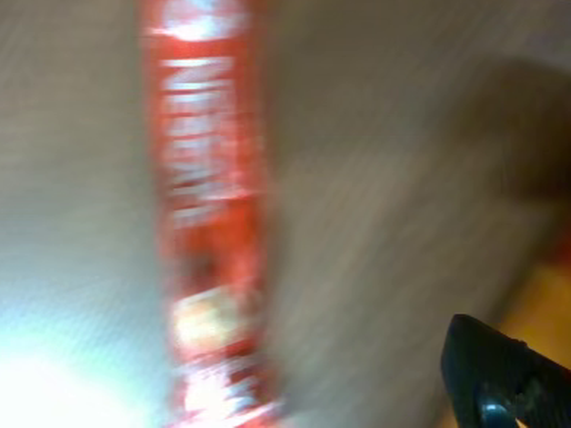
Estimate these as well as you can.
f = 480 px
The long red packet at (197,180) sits five centimetres from the gripper's fingertips.
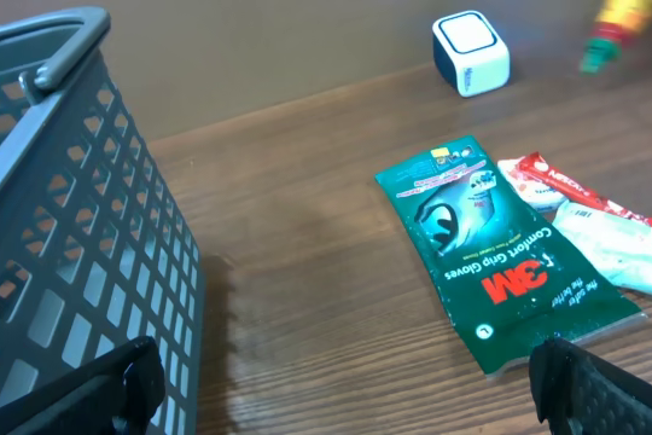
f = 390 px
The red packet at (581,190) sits forty-two centimetres from the gripper's fingertips.
